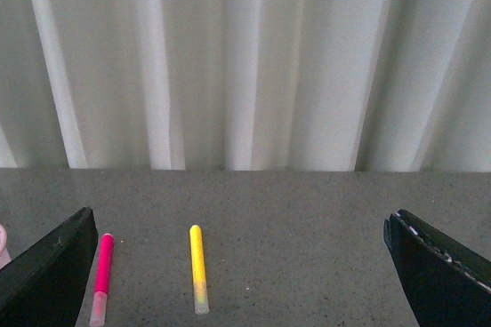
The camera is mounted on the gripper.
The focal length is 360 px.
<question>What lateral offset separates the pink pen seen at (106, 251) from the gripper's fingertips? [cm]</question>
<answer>14.1 centimetres left.</answer>
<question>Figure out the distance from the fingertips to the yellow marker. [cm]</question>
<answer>38.0 centimetres.</answer>
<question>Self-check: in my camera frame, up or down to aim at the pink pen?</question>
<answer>Down.</answer>
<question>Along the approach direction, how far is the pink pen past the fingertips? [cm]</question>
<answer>25.3 centimetres.</answer>
